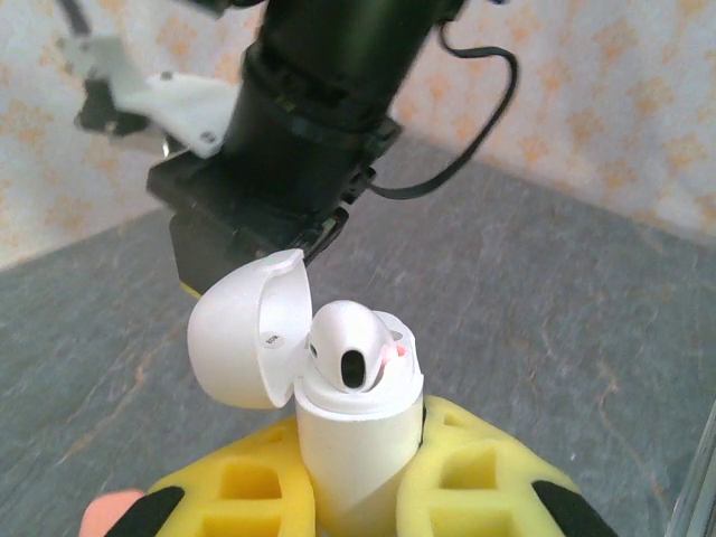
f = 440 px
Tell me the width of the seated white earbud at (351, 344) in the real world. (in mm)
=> 14 millimeters
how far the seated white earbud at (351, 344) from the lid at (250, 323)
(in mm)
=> 15 millimeters
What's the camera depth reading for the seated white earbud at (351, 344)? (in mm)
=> 63 millimeters
